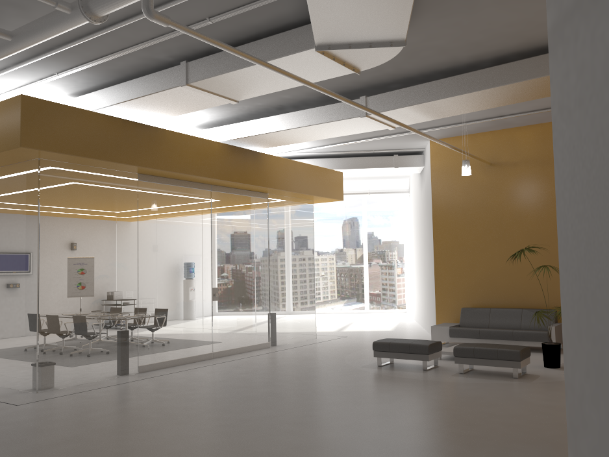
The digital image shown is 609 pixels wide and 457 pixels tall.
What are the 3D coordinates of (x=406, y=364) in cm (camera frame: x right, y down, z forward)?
(171, 229, 963)

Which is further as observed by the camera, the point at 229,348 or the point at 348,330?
the point at 348,330

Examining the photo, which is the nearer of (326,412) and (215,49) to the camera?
(326,412)

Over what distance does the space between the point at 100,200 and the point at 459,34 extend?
579cm

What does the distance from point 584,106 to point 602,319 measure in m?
1.56

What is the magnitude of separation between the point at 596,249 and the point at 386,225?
17.0 m

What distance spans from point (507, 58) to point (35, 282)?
7293mm

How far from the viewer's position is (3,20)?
21.5ft

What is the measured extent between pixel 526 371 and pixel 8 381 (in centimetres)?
763

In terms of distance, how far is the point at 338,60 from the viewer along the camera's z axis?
6.86m

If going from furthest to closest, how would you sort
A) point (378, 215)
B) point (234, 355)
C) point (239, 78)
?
point (378, 215)
point (234, 355)
point (239, 78)

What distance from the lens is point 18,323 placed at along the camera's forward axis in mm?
8326

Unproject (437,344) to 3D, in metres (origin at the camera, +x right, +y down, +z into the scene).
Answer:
(2.14, 1.87, 9.24)

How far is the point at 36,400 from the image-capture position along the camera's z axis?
298 inches

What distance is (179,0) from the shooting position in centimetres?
605

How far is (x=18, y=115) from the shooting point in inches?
298

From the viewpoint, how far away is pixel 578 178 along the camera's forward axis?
4.37 metres

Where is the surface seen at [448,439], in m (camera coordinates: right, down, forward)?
(1.36, 1.99, 5.40)

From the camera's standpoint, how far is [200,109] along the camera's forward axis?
8849 mm

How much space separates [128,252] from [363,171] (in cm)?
719

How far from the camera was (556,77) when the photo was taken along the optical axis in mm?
4802

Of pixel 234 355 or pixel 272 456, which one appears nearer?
pixel 272 456

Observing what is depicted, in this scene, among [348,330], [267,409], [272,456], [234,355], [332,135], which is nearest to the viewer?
[272,456]
